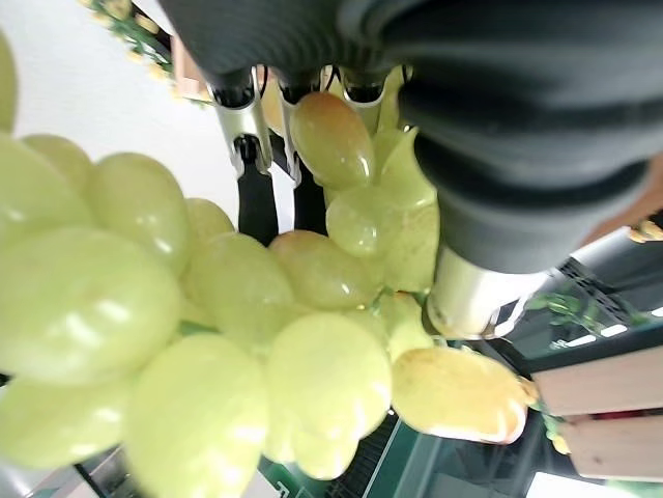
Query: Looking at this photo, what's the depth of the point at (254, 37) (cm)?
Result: 7.3cm.
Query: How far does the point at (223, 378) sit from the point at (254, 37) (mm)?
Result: About 80mm, straight-line.
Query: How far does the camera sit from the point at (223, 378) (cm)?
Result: Roughly 8.0cm.
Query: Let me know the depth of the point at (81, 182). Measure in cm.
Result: 8.3cm from the camera.
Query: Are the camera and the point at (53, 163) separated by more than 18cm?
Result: nope
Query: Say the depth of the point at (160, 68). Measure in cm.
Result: I'd say 56.1cm.
